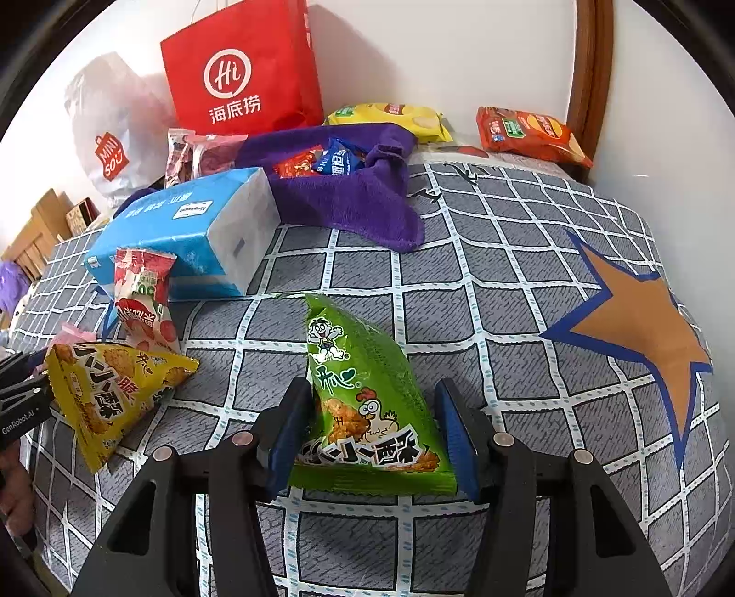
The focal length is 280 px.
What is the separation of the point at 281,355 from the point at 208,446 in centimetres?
5.9

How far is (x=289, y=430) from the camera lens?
0.081m

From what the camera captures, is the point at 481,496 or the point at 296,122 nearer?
the point at 481,496

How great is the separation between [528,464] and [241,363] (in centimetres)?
13.4

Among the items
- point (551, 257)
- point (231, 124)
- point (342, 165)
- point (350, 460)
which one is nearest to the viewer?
point (350, 460)

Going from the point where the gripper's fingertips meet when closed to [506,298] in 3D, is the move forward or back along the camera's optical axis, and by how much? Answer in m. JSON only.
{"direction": "forward", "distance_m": 0.020}

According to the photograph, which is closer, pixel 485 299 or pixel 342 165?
pixel 485 299

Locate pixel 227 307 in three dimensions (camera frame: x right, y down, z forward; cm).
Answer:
(-9.0, -0.3, 15.7)

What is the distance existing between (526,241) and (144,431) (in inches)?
10.75

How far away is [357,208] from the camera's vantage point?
18.9 centimetres

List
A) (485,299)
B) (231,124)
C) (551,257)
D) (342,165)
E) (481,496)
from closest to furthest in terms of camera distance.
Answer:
(481,496), (485,299), (551,257), (342,165), (231,124)

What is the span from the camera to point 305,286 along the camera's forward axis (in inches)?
6.65

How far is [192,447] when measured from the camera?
0.099m

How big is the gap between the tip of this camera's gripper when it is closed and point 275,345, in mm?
57

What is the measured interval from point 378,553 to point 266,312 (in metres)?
0.133

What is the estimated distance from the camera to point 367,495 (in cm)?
8.9

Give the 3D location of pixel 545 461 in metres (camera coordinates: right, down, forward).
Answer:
(0.052, 0.045, 0.065)

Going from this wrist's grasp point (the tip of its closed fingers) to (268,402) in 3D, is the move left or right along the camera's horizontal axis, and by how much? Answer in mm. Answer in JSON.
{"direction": "left", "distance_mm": 50}

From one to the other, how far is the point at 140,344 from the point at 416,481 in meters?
0.187

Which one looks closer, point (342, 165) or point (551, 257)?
point (551, 257)

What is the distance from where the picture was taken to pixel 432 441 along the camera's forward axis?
0.293 feet

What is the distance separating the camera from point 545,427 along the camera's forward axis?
98 millimetres

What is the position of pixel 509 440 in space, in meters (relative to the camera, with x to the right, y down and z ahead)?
(0.042, 0.040, 0.074)

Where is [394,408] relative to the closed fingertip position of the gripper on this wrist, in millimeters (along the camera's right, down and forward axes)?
(6, -5, -41)

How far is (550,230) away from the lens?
0.194 meters

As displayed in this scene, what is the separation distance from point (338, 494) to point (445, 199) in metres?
0.218

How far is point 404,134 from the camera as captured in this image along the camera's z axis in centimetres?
29.5
